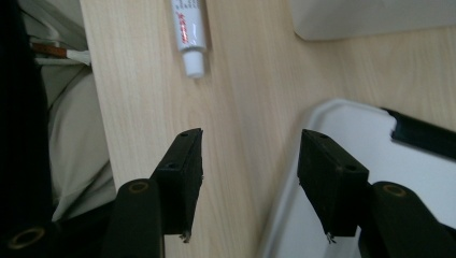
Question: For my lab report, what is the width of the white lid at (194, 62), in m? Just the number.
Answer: 0.013

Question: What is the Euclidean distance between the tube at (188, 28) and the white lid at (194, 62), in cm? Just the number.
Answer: 2.4

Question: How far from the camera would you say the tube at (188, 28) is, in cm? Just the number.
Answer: 16.5

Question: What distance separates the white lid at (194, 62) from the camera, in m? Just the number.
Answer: 0.168

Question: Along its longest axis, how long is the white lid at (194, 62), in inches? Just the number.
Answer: 0.7

